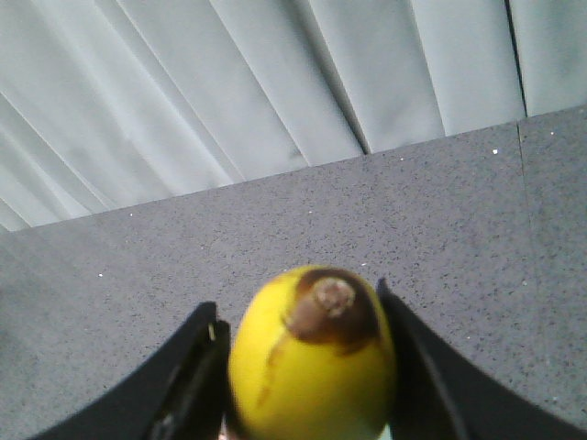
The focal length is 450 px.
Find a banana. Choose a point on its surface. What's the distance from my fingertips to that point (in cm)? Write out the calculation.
Where the fingertips would meet: pixel (302, 333), depth ≈ 11.7 cm
Banana: pixel (313, 371), depth ≈ 8.0 cm
Forward = object depth - fingertip depth = 8.0 - 11.7 = -3.7 cm
Right of the fingertips ≈ 0.1 cm
Down from the fingertips ≈ -0.3 cm
Straight-line distance = sqrt(forward^2 + right^2 + down^2) = sqrt((-3.7)^2 + 0.1^2 + (-0.3)^2) = 3.7 cm
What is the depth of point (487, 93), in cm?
51.3
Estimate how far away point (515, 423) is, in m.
0.063
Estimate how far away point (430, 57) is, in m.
0.505
